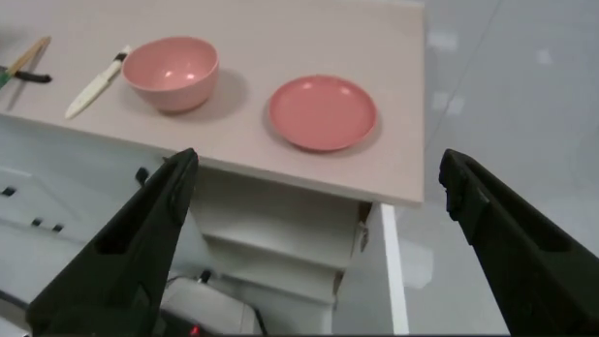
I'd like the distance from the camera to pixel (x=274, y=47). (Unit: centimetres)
Roughly 63.4 cm
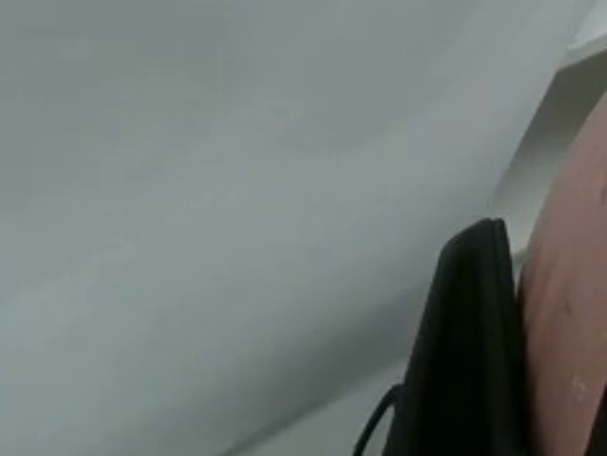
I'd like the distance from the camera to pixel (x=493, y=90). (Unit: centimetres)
Roughly 36.7 cm
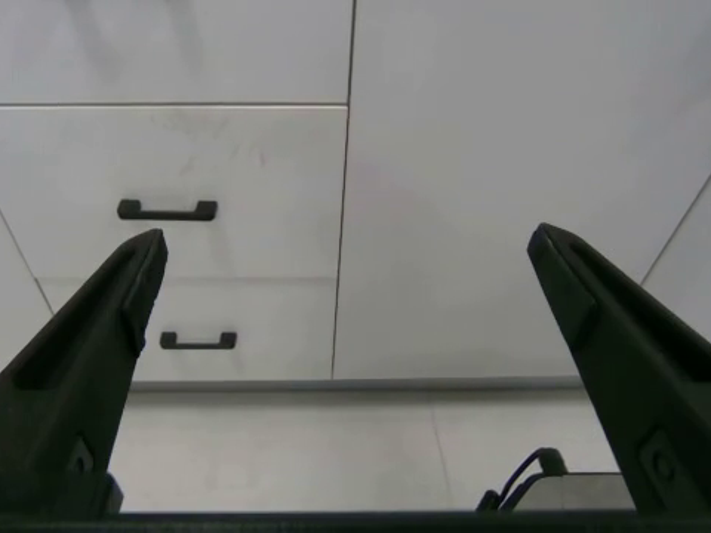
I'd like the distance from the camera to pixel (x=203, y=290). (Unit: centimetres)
Roughly 59.3 cm
